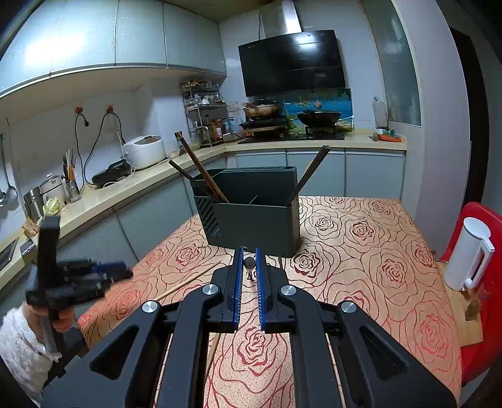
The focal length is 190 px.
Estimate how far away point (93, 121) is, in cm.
94.5
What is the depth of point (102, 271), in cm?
22.0
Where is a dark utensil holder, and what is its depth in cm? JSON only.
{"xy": [257, 218], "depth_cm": 35.3}
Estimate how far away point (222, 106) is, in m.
1.621
